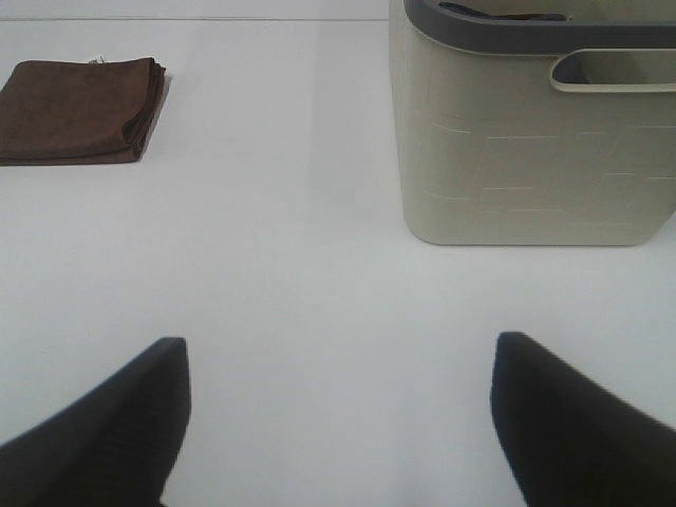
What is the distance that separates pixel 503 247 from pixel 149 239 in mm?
309

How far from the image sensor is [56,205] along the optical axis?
48.8cm

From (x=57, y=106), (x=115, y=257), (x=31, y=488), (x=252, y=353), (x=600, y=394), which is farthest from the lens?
(x=57, y=106)

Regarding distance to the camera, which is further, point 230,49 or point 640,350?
point 230,49

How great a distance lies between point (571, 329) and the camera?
0.411 m

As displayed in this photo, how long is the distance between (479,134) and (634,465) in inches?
12.42

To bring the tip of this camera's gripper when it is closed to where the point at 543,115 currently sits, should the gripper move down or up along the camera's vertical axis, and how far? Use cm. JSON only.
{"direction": "up", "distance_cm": 11.0}

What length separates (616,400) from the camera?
0.292ft

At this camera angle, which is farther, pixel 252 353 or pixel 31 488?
pixel 252 353

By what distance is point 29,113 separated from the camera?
1.801 ft

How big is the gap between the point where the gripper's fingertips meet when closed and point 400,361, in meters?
0.283

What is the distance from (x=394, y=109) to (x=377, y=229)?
152mm

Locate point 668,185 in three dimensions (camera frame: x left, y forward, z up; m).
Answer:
(-0.247, 0.400, 0.037)

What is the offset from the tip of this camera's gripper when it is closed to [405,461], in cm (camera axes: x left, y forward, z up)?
(-4.4, 22.8, -11.6)

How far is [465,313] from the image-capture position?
0.418m

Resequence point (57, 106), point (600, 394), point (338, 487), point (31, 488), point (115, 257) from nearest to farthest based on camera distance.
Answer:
point (31, 488) → point (600, 394) → point (338, 487) → point (115, 257) → point (57, 106)

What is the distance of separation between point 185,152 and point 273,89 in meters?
0.134

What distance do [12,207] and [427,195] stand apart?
0.374m

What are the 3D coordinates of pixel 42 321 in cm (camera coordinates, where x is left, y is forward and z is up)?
(22.8, 41.1, -6.6)

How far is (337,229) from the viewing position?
473mm

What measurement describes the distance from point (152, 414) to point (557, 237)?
16.39 inches

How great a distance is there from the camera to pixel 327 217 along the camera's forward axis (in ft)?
1.583

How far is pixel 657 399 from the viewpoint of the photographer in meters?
0.376

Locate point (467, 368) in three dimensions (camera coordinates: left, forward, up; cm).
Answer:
(-9.5, 39.0, -9.8)

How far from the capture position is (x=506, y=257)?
1.490 feet

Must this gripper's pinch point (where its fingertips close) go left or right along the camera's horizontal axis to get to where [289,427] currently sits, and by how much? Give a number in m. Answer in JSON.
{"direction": "left", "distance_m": 0.033}
